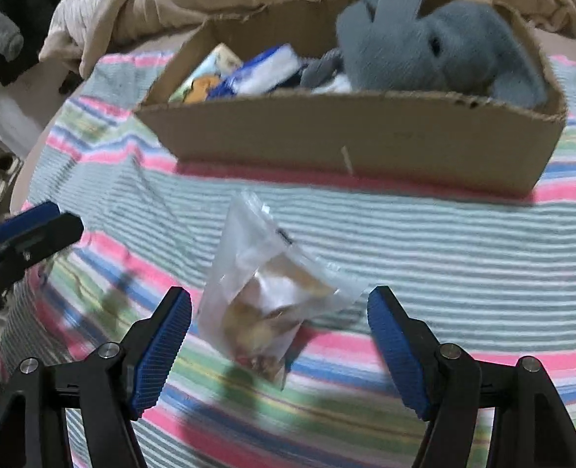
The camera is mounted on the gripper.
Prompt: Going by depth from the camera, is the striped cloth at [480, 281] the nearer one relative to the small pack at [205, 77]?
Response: yes

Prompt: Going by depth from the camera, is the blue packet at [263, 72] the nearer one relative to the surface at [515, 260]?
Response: no

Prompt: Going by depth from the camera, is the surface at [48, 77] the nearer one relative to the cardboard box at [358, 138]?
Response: no

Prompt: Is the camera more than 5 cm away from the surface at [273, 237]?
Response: yes

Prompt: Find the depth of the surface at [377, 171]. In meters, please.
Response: Close to 0.161 m.

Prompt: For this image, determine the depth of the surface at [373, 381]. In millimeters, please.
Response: Roughly 132 mm.

